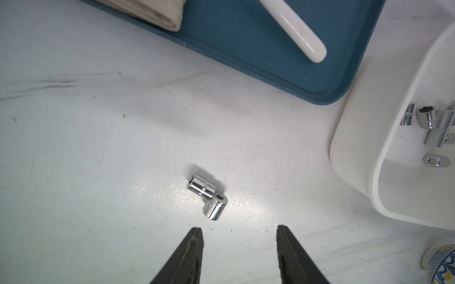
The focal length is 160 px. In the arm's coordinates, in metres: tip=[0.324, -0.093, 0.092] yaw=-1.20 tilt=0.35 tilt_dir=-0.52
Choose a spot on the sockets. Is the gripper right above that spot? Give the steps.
Sockets: pixel (208, 197)
Where the gripper would land: (213, 174)
Gap right in the picture ≈ -0.008 m
Gap up in the picture ≈ -0.015 m
Picture right, in the arm's axes = (cos(yaw), sin(yaw)) = (cos(-1.20), sin(-1.20)) = (0.362, -0.932)
Picture up, in the arm's axes = (-sin(yaw), cos(yaw)) = (0.932, 0.362)
Move = gap right · picture right + gap up · picture up = -0.008 · (0.362, -0.932) + (-0.015) · (0.932, 0.362) = (-0.017, 0.002) m
New position = tip + move = (0.324, -0.093) + (-0.017, 0.002) = (0.307, -0.091) m
Distance to move = √((-0.017)² + 0.002²) = 0.017 m
Lined up (within 0.02 m)? 0.017 < 0.02, so yes
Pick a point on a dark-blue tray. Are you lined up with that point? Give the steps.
Dark-blue tray: pixel (246, 44)
Where the gripper would land: (213, 174)
Gap right in the picture ≈ 0.032 m
Gap up in the picture ≈ 0.115 m
Picture right, in the arm's axes = (cos(yaw), sin(yaw)) = (cos(-1.20), sin(-1.20)) = (0.362, -0.932)
Picture up, in the arm's axes = (-sin(yaw), cos(yaw)) = (0.932, 0.362)
Move = gap right · picture right + gap up · picture up = 0.032 · (0.362, -0.932) + 0.115 · (0.932, 0.362) = (0.119, 0.012) m
New position = tip + move = (0.324, -0.093) + (0.119, 0.012) = (0.443, -0.081) m
Distance to move = √(0.119² + 0.012²) = 0.120 m
Lined up (within 0.02 m)? 0.120 ≥ 0.02, so no
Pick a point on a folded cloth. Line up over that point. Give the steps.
Folded cloth: pixel (152, 15)
Where the gripper would land: (213, 174)
Gap right in the picture ≈ -0.040 m
Gap up in the picture ≈ 0.124 m
Picture right, in the arm's axes = (cos(yaw), sin(yaw)) = (cos(-1.20), sin(-1.20)) = (0.362, -0.932)
Picture up, in the arm's axes = (-sin(yaw), cos(yaw)) = (0.932, 0.362)
Move = gap right · picture right + gap up · picture up = -0.040 · (0.362, -0.932) + 0.124 · (0.932, 0.362) = (0.101, 0.082) m
New position = tip + move = (0.324, -0.093) + (0.101, 0.082) = (0.425, -0.011) m
Distance to move = √(0.101² + 0.082²) = 0.130 m
Already lined up (within 0.02 m)? 0.130 ≥ 0.02, so no
